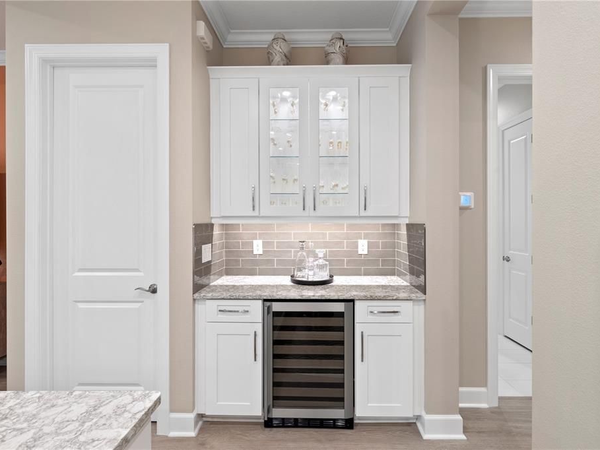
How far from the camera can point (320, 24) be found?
3.13 meters

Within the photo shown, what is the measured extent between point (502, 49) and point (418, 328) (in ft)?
7.25

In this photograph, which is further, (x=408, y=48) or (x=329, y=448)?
(x=408, y=48)

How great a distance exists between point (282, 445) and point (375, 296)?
1.10 m

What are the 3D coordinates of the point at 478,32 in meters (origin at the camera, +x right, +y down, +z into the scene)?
(1.37, -1.48, 2.97)

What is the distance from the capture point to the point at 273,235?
338 centimetres

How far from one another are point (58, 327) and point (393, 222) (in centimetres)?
247

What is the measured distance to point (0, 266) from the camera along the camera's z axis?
148 inches

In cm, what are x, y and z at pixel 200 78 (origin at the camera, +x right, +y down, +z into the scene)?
(-69, -103, 277)

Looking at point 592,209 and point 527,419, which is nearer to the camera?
point 592,209

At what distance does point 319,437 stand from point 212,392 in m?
0.77

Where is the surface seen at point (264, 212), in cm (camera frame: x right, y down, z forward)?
(-27, -9, 297)

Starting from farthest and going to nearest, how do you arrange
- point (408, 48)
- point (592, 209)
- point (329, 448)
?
point (408, 48)
point (329, 448)
point (592, 209)

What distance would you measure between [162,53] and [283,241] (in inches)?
65.2

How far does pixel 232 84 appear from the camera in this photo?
116 inches

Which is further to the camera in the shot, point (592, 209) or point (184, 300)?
point (184, 300)

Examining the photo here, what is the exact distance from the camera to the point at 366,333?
263 cm

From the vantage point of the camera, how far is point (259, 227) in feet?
11.1

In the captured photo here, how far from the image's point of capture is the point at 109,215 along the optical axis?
8.87 feet

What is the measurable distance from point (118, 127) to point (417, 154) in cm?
205

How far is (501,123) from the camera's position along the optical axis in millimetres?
4760

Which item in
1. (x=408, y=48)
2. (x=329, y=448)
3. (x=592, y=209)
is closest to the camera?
(x=592, y=209)

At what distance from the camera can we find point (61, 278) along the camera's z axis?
2.74 m
